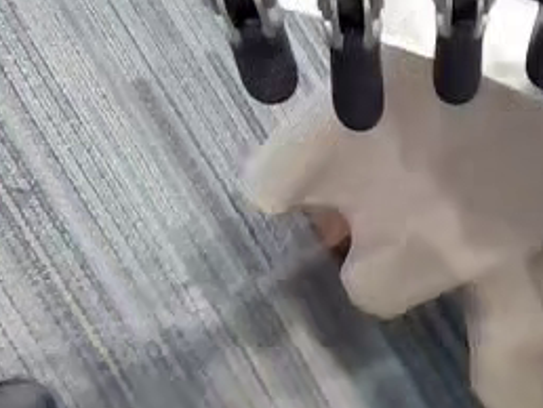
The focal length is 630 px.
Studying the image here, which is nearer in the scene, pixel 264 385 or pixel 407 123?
pixel 407 123

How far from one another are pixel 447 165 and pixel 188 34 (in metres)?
0.393

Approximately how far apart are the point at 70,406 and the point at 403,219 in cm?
34.3

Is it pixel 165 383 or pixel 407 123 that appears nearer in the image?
pixel 407 123

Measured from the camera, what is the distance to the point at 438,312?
0.618 meters

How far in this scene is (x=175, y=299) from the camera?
0.596 meters

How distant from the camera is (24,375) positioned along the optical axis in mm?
575

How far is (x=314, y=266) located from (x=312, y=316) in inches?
1.87

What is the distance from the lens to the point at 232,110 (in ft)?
2.085

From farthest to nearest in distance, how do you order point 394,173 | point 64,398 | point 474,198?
point 64,398 → point 394,173 → point 474,198

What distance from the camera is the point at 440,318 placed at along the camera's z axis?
2.028 feet

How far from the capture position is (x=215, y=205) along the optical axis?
2.020 ft

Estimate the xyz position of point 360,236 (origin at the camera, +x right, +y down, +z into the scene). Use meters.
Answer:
(0.063, 0.023, 0.448)

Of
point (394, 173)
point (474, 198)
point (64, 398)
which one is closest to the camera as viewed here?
point (474, 198)

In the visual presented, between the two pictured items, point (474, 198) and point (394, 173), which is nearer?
point (474, 198)

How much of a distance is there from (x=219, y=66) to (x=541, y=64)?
0.526 meters

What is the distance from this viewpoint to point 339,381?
0.597m

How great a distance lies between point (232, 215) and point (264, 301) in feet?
0.279

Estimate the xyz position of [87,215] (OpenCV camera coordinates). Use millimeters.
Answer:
(-152, 9, 601)

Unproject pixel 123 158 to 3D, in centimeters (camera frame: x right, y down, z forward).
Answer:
(-12.6, -4.1, 61.4)

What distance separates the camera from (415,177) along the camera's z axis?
348mm

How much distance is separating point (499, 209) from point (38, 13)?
487 mm

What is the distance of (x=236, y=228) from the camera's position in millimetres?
613
